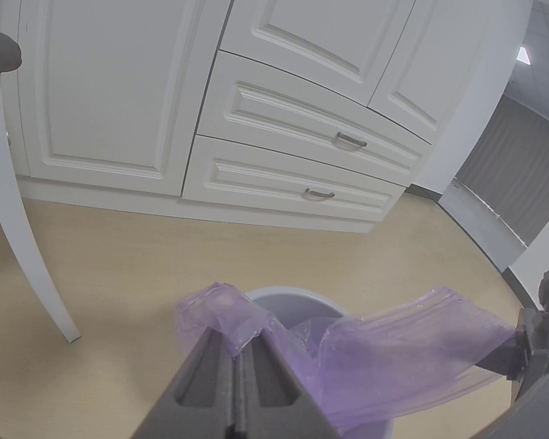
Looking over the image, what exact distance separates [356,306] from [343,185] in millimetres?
365

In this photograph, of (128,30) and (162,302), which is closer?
(128,30)

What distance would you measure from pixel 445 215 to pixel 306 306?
2.314 metres

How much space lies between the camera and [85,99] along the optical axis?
1.034ft

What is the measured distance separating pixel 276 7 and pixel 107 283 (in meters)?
0.645

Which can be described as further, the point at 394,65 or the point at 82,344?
the point at 394,65

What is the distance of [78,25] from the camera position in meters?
0.219

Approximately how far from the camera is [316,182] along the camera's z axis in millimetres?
671

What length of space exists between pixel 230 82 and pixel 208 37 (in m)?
0.099

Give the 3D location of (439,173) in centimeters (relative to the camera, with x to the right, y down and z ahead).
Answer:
(151.6, -38.4, 185.9)

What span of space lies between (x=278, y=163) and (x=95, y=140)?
44.3 centimetres

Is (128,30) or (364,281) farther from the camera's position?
(364,281)

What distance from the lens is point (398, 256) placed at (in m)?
0.969

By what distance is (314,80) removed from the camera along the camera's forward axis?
0.456 m

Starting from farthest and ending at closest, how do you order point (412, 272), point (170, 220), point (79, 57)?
point (412, 272) → point (170, 220) → point (79, 57)

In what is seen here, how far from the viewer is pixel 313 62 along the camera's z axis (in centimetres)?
42.6

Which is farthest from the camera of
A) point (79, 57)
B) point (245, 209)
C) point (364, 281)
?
point (364, 281)

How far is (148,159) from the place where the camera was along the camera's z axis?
1.495 feet

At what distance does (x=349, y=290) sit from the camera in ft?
2.228

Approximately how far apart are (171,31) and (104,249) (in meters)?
0.483

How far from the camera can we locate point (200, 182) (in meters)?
0.546

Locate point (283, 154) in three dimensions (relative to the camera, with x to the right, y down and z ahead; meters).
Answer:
(0.025, -0.164, 0.567)

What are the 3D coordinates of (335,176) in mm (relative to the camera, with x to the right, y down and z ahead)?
(184, -127, 678)
